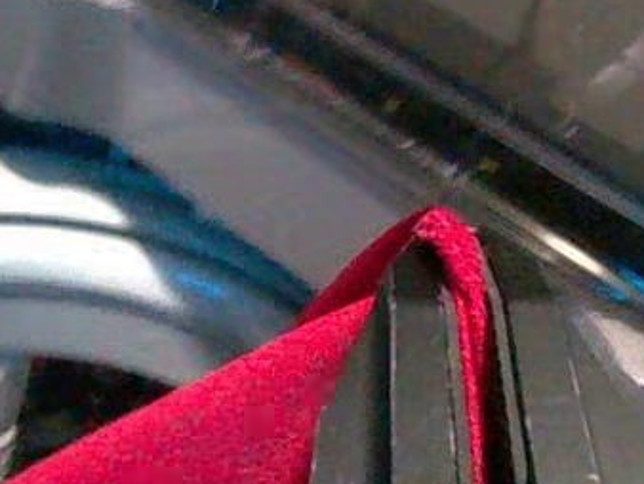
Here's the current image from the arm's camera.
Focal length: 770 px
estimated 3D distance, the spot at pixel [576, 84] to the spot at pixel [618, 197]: 4 cm
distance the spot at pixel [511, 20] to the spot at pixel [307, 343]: 21 cm
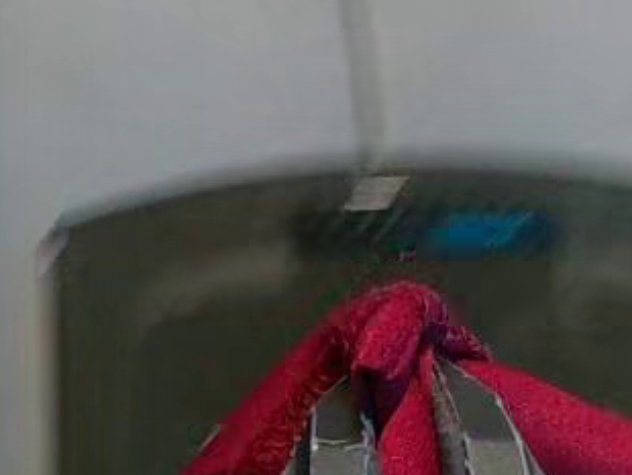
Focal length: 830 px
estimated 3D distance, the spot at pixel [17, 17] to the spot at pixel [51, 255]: 24 cm
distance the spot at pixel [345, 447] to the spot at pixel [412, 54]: 55 cm
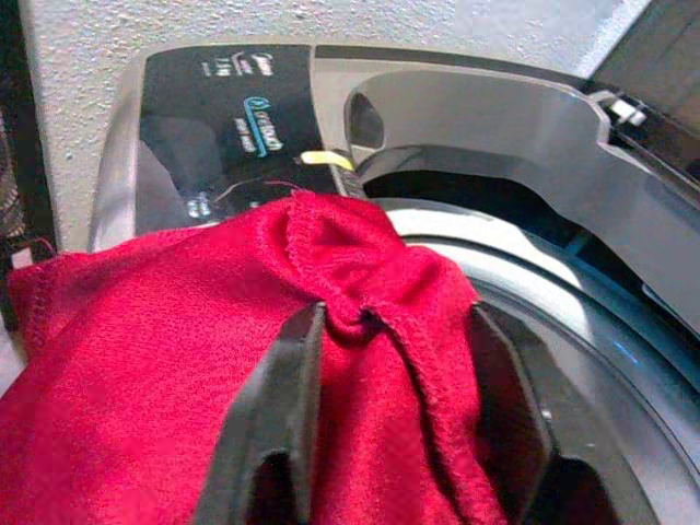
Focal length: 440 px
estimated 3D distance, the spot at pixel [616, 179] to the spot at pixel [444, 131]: 14 cm
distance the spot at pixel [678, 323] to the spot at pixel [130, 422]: 40 cm
